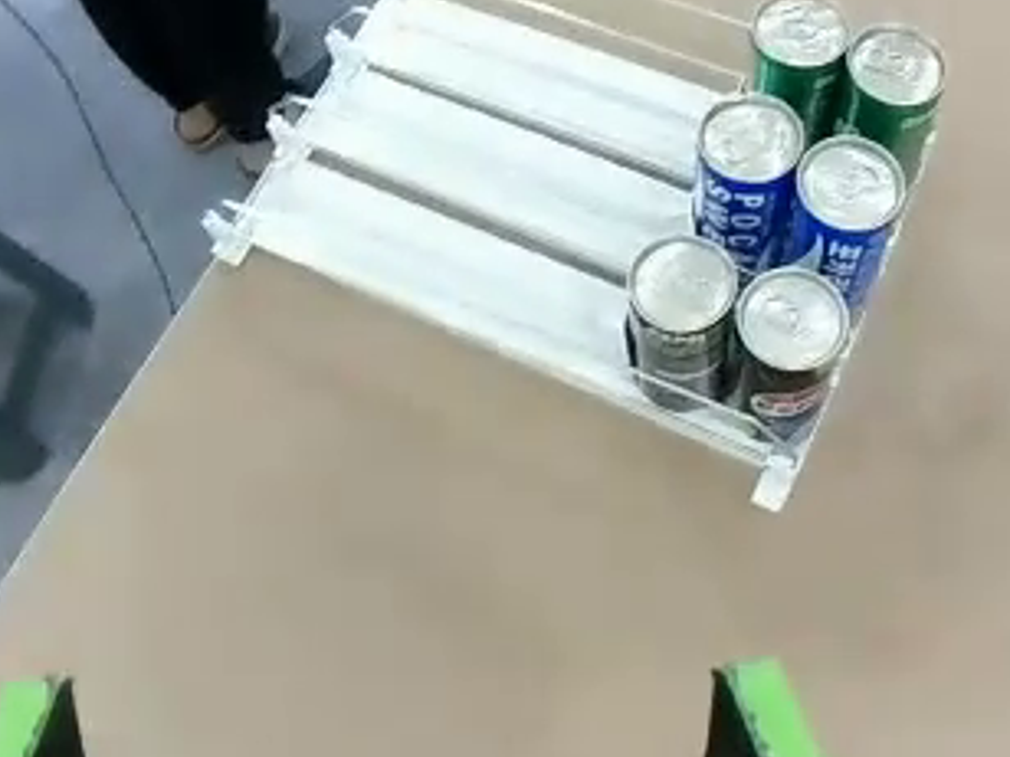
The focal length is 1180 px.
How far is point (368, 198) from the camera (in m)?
0.736
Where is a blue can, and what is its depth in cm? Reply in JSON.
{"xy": [755, 132], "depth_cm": 55.0}
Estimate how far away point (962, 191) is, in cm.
66.6
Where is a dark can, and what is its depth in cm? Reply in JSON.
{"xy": [680, 283], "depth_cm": 54.5}
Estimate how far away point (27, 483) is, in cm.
169.2
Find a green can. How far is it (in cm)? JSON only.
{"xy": [798, 34], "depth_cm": 56.8}
